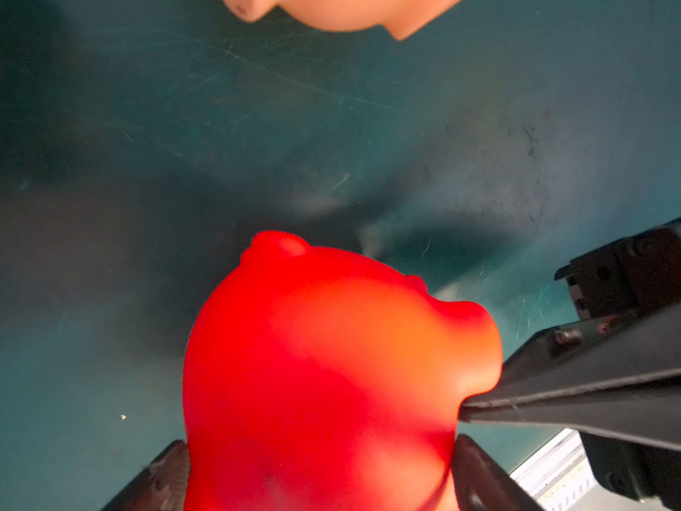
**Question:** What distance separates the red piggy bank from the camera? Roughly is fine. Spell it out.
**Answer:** nine centimetres

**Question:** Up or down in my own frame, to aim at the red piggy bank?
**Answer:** up

